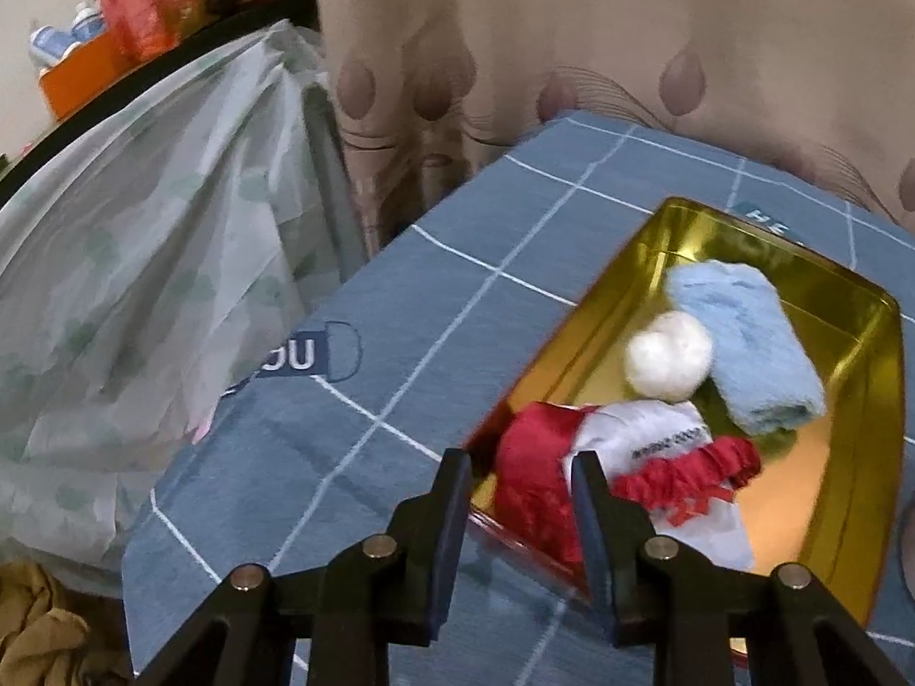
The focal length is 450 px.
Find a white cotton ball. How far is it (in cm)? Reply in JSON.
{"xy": [665, 357], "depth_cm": 20.7}
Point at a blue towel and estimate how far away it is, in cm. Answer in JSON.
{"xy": [766, 380], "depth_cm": 19.2}
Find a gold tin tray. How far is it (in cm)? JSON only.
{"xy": [823, 498], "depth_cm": 18.4}
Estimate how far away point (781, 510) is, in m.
0.18
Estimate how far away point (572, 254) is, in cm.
30.5
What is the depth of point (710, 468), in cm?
17.5
